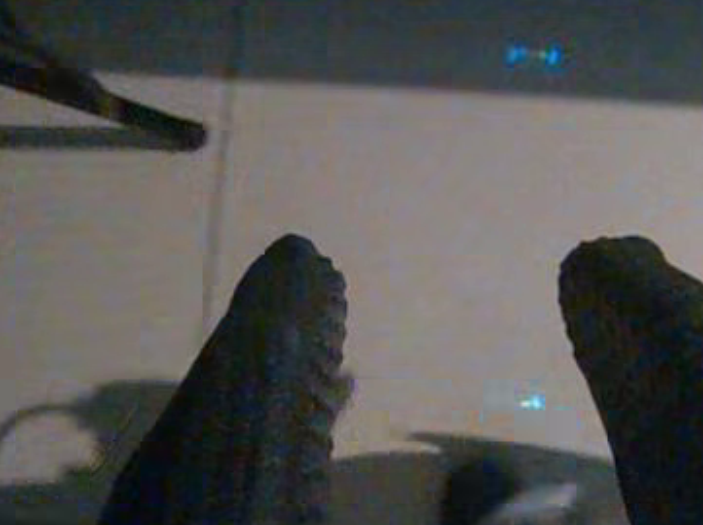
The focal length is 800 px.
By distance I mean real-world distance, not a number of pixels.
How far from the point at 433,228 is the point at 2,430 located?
39.3 cm

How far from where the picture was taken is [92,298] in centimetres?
67.4

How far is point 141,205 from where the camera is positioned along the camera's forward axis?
678mm

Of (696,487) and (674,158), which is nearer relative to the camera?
(696,487)

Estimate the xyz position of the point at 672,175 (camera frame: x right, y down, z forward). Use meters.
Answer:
(0.261, -0.070, 0.621)

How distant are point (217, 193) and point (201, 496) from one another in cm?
62.2

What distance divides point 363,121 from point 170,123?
157 mm

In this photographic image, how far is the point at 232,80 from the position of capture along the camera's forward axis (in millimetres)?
677

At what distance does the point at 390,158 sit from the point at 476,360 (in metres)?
0.181

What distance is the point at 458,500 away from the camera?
24.20 inches

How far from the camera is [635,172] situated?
24.64 inches

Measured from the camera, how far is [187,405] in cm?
7.2

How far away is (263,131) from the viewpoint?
0.674m

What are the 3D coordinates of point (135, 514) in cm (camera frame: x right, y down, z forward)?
(-1.7, 2.0, 6.5)

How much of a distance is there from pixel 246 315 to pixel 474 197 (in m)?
0.574

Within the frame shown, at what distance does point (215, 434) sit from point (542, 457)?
581 millimetres

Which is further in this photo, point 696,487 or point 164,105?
point 164,105

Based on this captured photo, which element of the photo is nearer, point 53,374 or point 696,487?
point 696,487

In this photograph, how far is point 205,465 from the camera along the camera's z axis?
0.217 ft

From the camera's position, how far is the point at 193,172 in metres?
0.677

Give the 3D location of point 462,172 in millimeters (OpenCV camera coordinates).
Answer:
(92, -75, 647)
